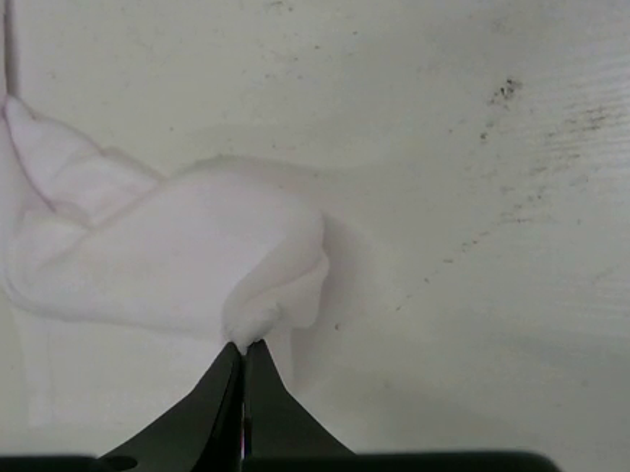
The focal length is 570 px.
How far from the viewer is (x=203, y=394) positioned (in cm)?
10.3

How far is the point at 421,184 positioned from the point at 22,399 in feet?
1.020

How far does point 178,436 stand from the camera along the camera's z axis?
82 millimetres

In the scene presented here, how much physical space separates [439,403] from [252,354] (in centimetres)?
12.4

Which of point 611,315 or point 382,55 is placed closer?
point 611,315

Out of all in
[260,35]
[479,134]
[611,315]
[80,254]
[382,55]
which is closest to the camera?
[611,315]

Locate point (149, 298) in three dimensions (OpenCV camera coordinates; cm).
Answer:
(-8.5, 3.2, 28.4)

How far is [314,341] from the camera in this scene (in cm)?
25.7

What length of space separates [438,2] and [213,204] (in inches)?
5.04

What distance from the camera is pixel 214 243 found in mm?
267

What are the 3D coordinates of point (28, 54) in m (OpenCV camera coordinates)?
(-0.191, -0.122, 0.371)

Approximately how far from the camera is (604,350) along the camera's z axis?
0.660 ft

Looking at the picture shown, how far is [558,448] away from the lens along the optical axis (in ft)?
0.677

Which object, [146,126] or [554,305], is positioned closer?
[554,305]

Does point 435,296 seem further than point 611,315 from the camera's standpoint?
Yes

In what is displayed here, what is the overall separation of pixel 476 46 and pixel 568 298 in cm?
10.0

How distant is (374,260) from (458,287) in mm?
37

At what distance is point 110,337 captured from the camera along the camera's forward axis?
0.326 metres

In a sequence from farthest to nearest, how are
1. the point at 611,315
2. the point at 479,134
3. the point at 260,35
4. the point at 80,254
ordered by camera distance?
the point at 80,254
the point at 260,35
the point at 479,134
the point at 611,315

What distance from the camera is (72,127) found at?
345 mm

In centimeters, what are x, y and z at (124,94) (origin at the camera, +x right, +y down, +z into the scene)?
(-10.9, -8.1, 32.2)

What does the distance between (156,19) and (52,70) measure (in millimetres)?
94

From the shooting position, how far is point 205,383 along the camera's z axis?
0.110m
